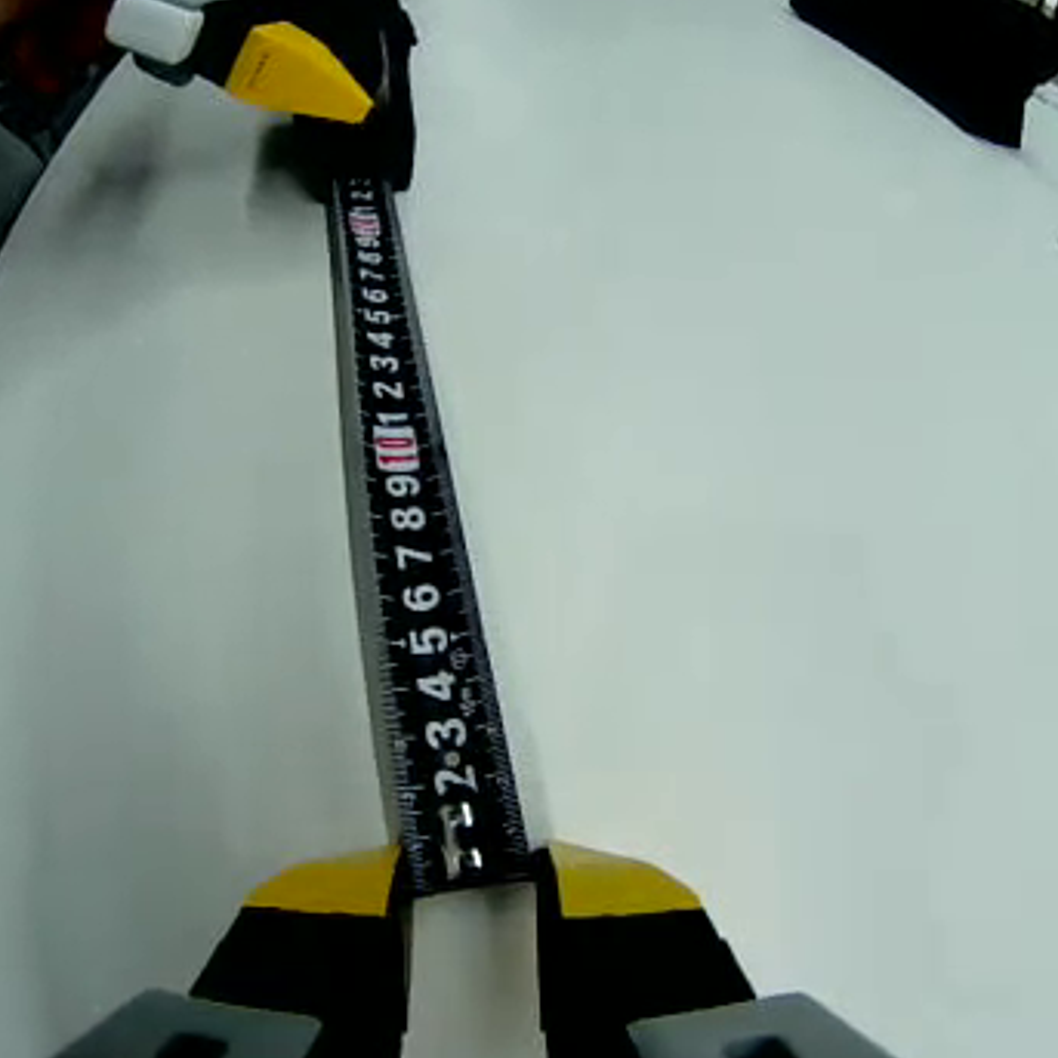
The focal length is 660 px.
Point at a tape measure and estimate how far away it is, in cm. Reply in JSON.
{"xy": [439, 726], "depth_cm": 12.8}
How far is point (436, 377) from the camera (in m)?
0.183
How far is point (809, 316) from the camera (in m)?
0.192
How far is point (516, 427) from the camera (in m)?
0.174
